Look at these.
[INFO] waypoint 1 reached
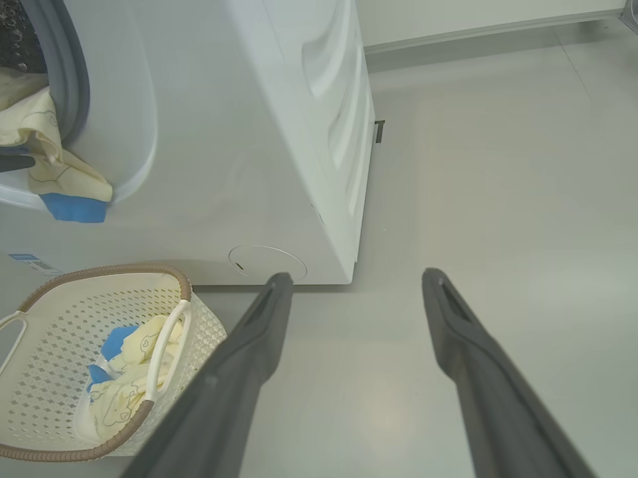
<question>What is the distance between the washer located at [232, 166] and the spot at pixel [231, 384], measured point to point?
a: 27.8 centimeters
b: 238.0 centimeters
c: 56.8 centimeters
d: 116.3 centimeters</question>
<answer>a: 27.8 centimeters</answer>
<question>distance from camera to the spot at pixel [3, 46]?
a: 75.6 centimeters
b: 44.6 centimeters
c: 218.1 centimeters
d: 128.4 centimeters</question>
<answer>b: 44.6 centimeters</answer>
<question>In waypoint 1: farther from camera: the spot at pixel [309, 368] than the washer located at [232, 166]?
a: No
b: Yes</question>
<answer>b: Yes</answer>
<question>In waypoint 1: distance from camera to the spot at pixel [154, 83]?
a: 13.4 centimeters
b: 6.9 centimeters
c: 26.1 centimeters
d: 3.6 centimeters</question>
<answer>c: 26.1 centimeters</answer>
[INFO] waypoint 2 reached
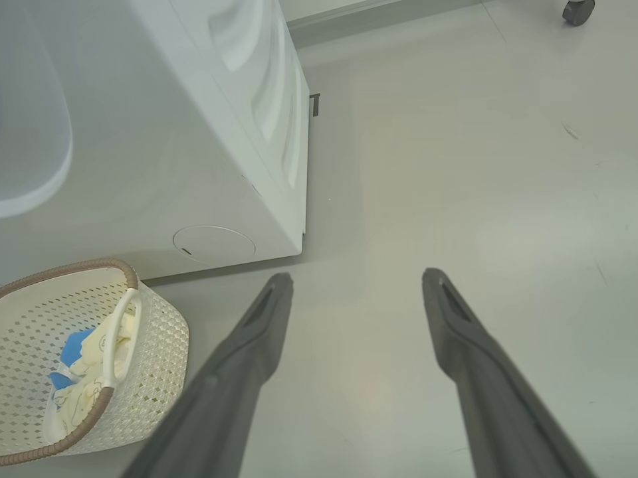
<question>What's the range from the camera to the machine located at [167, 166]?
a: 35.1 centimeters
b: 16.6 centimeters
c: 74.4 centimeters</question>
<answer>a: 35.1 centimeters</answer>
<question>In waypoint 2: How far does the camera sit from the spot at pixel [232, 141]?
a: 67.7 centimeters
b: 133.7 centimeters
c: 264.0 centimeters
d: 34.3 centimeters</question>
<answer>d: 34.3 centimeters</answer>
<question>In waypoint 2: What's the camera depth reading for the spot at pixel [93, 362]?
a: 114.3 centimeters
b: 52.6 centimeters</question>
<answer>b: 52.6 centimeters</answer>
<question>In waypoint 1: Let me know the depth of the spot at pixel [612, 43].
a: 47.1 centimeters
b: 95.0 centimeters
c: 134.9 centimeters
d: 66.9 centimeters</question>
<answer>d: 66.9 centimeters</answer>
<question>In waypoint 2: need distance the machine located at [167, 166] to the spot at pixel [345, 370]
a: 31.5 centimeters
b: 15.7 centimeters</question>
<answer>a: 31.5 centimeters</answer>
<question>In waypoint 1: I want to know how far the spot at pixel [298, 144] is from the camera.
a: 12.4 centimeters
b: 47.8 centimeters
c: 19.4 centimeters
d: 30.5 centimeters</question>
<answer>d: 30.5 centimeters</answer>
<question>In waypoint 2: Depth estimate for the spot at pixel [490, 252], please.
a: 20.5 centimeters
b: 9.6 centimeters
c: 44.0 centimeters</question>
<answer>c: 44.0 centimeters</answer>
